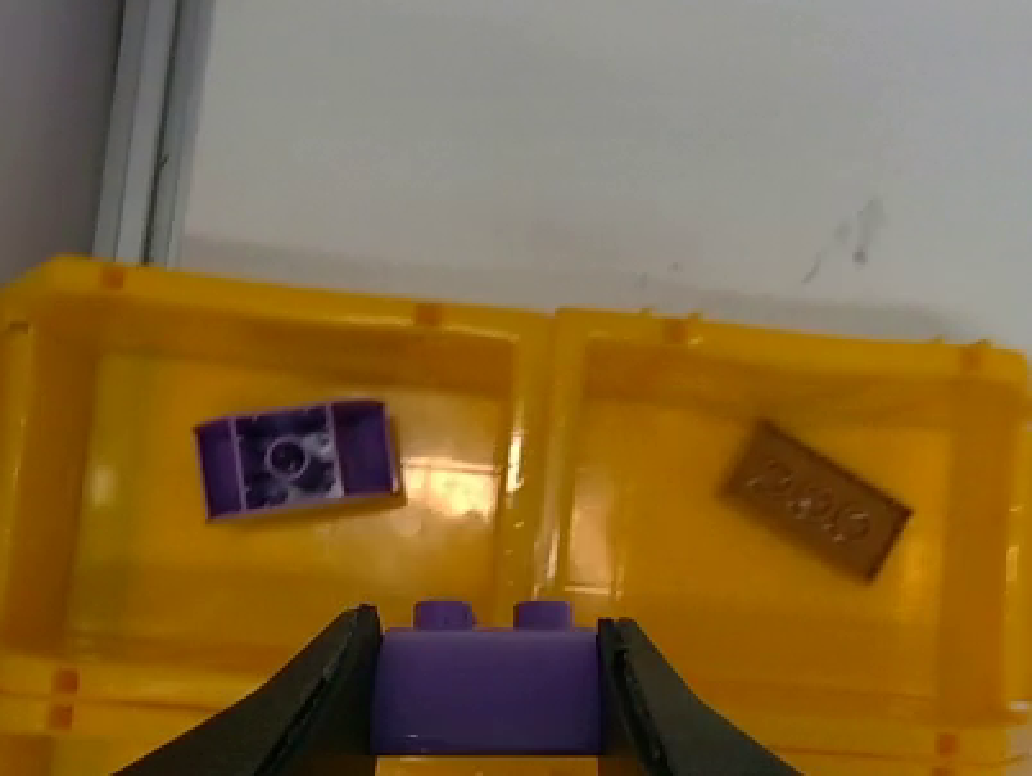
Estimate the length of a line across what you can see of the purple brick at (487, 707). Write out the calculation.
True size ≈ 1.7 cm
Endpoints: (487, 630), (487, 754)
Size in the image = 754 − 630 = 124 px
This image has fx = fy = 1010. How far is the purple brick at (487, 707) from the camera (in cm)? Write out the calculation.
Distance from the camera = focal length × true size ÷ size in the image = 1010 × 1.7 ÷ 124 = 13.8 cm
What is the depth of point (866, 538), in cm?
35.3
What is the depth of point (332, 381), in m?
0.350
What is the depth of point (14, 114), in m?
0.321
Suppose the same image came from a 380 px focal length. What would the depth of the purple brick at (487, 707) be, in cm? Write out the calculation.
Distance from the camera = focal length × true size ÷ size in the image = 380 × 1.7 ÷ 124 = 5.2 cm
